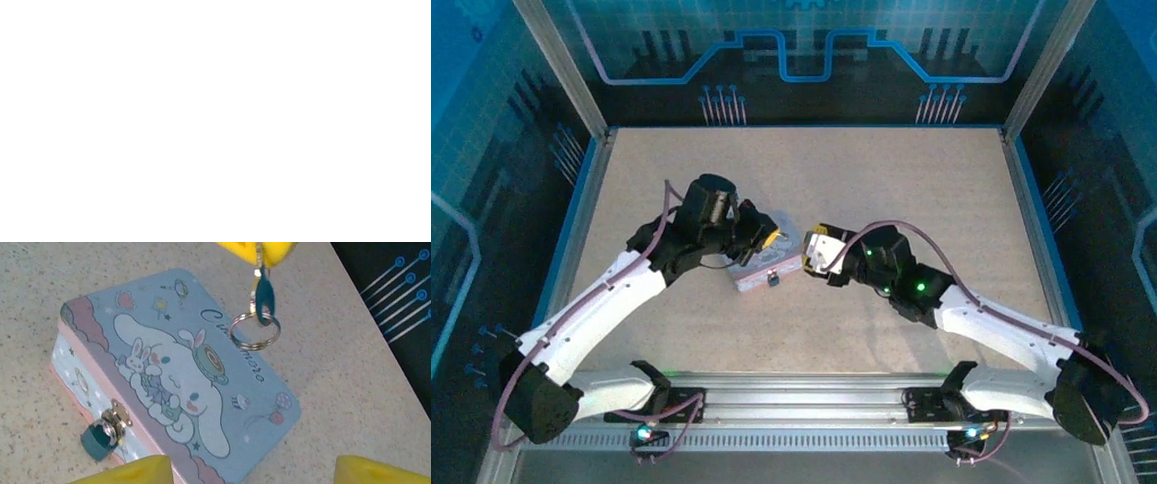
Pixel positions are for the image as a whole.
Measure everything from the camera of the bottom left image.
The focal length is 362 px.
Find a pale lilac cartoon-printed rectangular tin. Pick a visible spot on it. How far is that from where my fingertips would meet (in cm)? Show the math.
Where the fingertips would meet: at (253, 473), depth ≈ 9.3 cm
Pale lilac cartoon-printed rectangular tin: at (183, 382), depth ≈ 26.7 cm
Ahead = object depth − fingertip depth = 26.7 − 9.3 = 17.4 cm
Right of the fingertips ≈ -4.9 cm
Down from the fingertips ≈ -0.3 cm
Total distance = √(ahead² + right² + down²) = √(17.4² + (-4.9)² + (-0.3)²) = 18.1 cm
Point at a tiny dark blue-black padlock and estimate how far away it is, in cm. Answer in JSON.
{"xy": [96, 441], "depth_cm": 25.9}
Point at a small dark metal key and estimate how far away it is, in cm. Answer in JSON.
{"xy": [264, 293], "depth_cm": 10.5}
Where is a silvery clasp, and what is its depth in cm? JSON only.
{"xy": [116, 421], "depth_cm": 25.0}
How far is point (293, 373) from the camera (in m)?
0.452
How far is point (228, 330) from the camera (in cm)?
32.1
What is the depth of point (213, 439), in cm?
25.3
